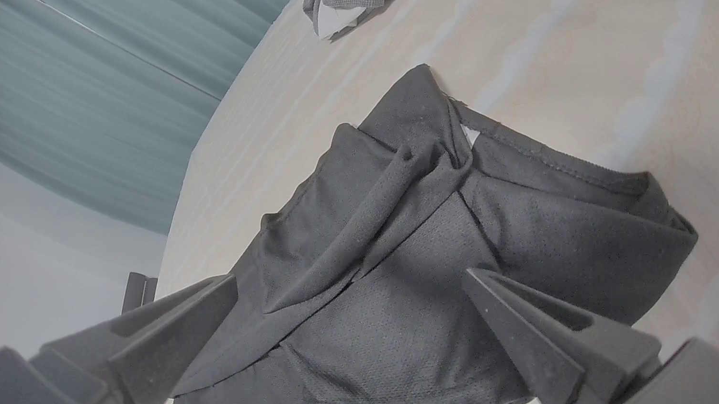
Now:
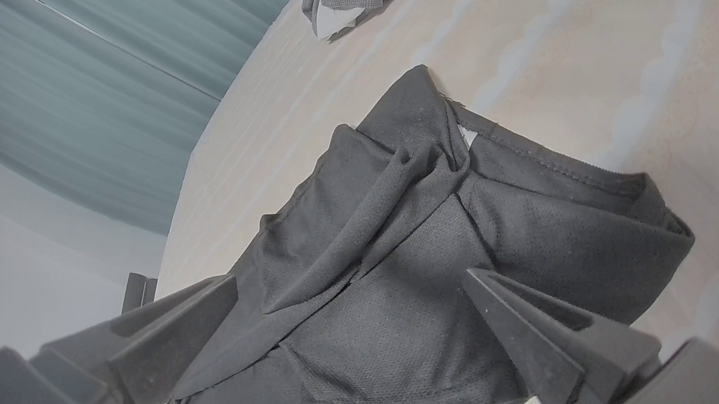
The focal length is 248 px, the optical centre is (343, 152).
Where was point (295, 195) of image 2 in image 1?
[296, 194]
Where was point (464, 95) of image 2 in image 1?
[466, 95]
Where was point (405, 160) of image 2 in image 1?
[407, 158]
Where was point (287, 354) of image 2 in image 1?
[288, 354]
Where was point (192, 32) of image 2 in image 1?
[193, 32]
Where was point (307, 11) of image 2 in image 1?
[308, 10]
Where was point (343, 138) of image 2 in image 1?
[344, 137]
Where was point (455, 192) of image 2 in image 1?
[458, 190]
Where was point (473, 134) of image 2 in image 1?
[476, 133]
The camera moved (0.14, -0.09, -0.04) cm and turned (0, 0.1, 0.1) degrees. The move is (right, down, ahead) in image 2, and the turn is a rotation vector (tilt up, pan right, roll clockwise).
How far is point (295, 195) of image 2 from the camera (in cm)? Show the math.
In image 1: (296, 194)
Lens distortion: small
Without the rotation = (296, 194) rotated by (0, -0.1, -0.1) degrees = (296, 194)
Parallax in x = 296 - 295 = 1 px, too small to triangulate
Estimated depth ≈ 22.9 cm
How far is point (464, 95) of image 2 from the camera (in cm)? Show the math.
In image 1: (466, 95)
Lens distortion: too large to triangulate
Estimated depth ≈ 15.0 cm
